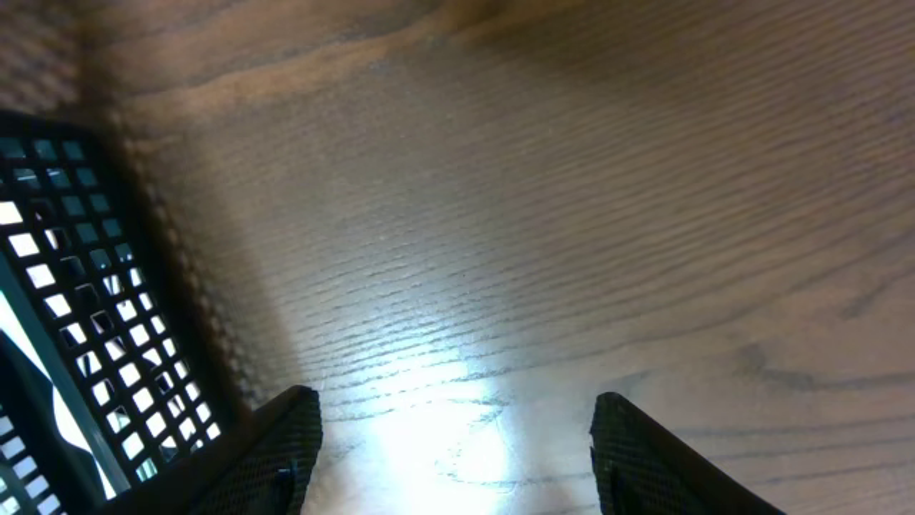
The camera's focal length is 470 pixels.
the black basket near (x=96, y=299) forward separation from the fingertips along the gripper's axis (inches):
3.5
left/right shift for the black basket near (x=96, y=299) (inches; count right as positive):
-5.7
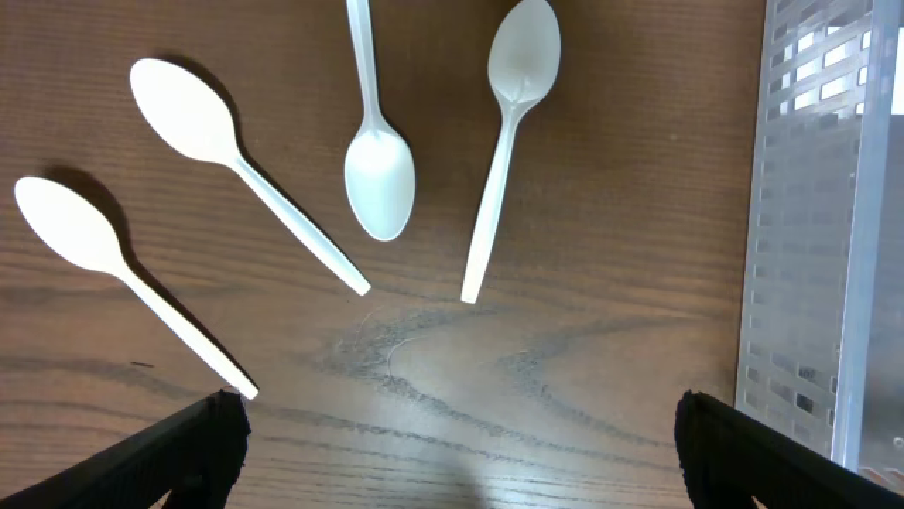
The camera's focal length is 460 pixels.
the spoon near (x=184, y=108) forward separation from the fingertips along the gripper's axis (inches):
7.2
left/right shift for the spoon near (x=184, y=108) (inches; count right as positive):
-5.7
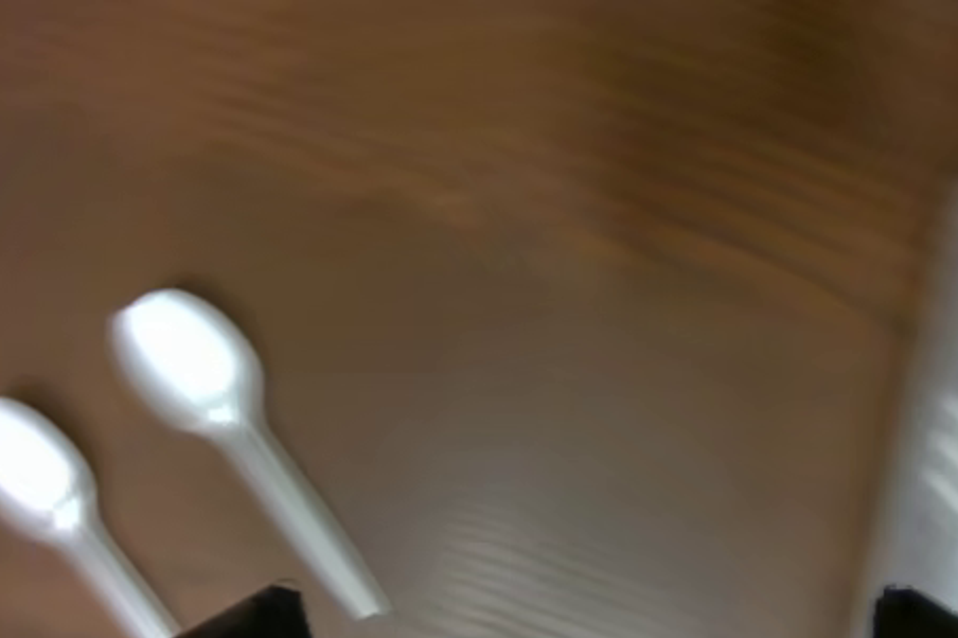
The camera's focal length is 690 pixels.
the spoon near (x=20, y=458) forward separation from the fingertips along the gripper's axis (inches):
7.3
left/right shift for the spoon near (x=20, y=458) (inches; positive means right):
-9.9
